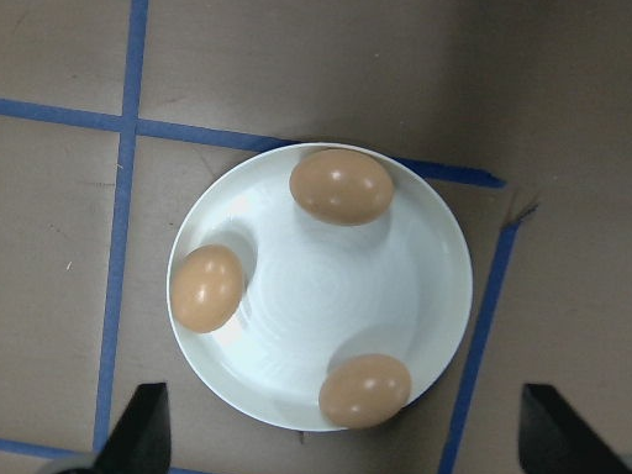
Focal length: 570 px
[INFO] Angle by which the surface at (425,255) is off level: 13°
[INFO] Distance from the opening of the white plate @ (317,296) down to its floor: 1.5 cm
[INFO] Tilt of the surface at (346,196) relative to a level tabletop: 1°
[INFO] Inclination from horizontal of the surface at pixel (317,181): 22°
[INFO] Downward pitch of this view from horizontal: 74°
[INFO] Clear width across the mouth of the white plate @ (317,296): 17.6 cm
